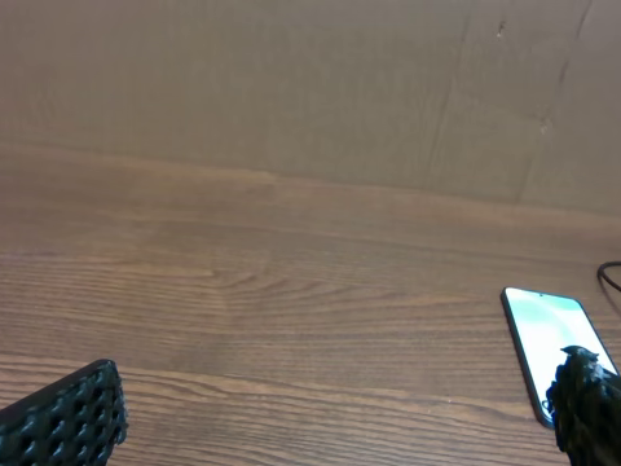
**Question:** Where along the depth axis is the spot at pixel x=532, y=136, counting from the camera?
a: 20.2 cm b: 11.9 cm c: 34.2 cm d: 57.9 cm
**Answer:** d

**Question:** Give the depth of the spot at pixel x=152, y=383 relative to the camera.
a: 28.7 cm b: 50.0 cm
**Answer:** a

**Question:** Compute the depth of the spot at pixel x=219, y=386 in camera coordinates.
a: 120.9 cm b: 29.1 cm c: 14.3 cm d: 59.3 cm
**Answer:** b

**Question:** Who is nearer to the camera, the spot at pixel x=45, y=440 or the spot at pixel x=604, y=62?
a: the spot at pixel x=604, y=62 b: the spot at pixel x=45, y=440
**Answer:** b

